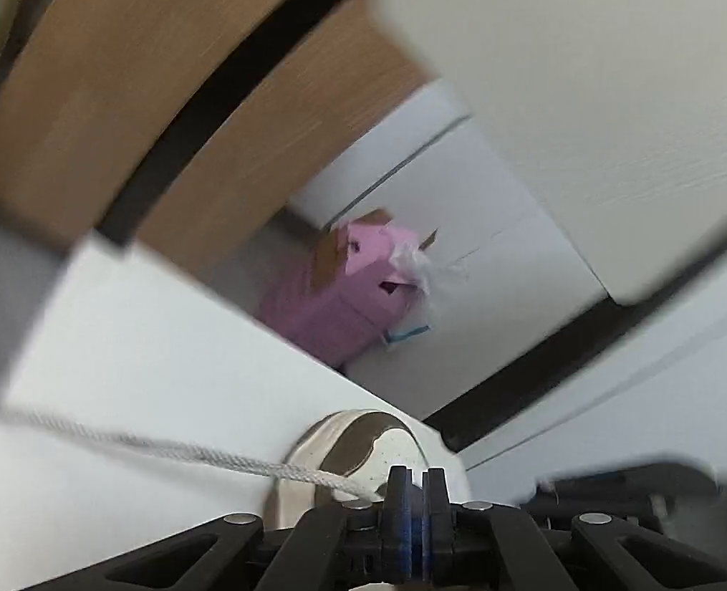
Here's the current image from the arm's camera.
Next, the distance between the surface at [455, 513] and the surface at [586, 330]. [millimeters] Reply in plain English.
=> 329 millimetres or so.
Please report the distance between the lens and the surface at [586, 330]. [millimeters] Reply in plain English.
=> Approximately 400 millimetres.
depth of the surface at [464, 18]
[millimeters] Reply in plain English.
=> Its depth is about 251 millimetres.
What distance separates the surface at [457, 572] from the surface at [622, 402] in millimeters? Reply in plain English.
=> Approximately 558 millimetres.
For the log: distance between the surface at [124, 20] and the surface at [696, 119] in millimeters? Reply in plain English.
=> The distance is about 570 millimetres.
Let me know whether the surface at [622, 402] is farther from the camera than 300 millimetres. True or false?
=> True.
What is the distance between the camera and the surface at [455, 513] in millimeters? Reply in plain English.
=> I'd say 111 millimetres.
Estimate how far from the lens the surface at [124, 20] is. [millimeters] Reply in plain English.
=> Somewhere near 510 millimetres.
